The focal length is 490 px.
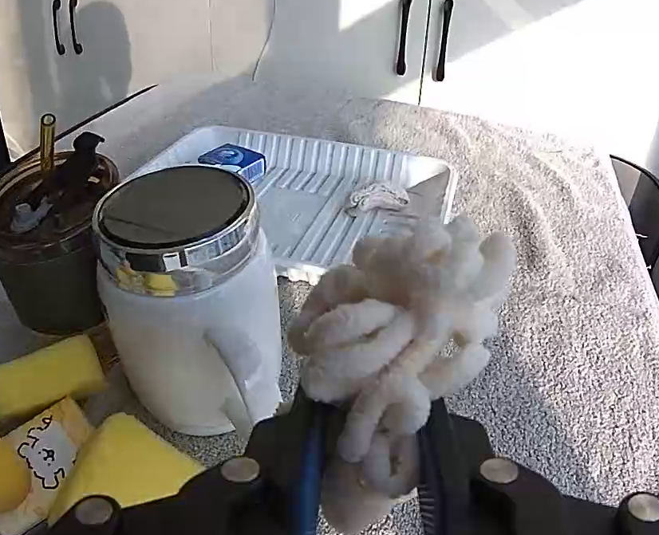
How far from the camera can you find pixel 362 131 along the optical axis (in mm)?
572

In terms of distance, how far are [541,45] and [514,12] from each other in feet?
0.209

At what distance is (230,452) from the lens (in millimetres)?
241

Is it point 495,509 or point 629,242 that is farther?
point 629,242

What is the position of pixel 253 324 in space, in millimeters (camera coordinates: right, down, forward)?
(-34, 25, 214)

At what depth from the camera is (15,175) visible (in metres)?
0.250

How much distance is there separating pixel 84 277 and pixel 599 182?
1.716 ft

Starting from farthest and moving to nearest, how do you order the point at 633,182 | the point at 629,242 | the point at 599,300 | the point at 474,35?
the point at 474,35, the point at 633,182, the point at 629,242, the point at 599,300

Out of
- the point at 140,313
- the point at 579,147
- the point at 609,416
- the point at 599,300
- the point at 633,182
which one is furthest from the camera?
the point at 579,147

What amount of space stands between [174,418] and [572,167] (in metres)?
0.511

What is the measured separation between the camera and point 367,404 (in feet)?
0.295

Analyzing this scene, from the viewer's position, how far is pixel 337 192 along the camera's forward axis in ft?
1.483

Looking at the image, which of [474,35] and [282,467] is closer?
[282,467]

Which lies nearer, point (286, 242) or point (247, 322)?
point (247, 322)

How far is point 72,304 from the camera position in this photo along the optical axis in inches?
9.32

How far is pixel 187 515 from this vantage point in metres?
0.070

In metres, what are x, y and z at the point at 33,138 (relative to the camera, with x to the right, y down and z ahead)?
(-0.801, -0.337, 1.109)

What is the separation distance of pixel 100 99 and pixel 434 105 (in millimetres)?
723

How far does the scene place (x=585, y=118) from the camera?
2.143 feet

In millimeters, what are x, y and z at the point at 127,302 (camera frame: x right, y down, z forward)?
(-87, 15, 197)

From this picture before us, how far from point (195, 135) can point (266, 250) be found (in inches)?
12.42

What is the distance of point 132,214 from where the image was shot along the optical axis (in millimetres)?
200

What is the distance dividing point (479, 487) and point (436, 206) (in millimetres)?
331
